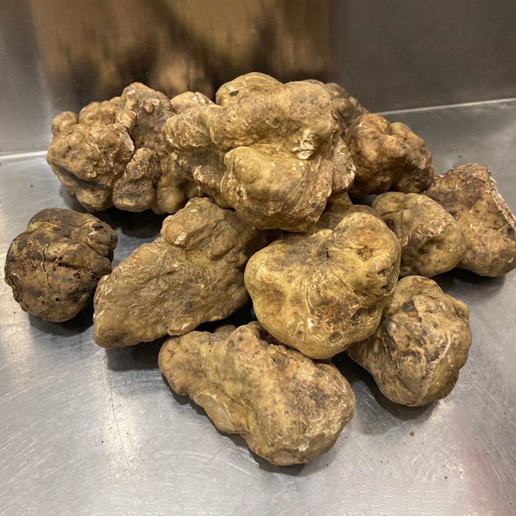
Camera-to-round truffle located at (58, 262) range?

37.4 centimeters

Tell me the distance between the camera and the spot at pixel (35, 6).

42.8 centimeters

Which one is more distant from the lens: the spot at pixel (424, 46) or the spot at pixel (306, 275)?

The spot at pixel (424, 46)

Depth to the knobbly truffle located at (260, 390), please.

32.9 centimeters

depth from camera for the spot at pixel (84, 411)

37.8 centimeters

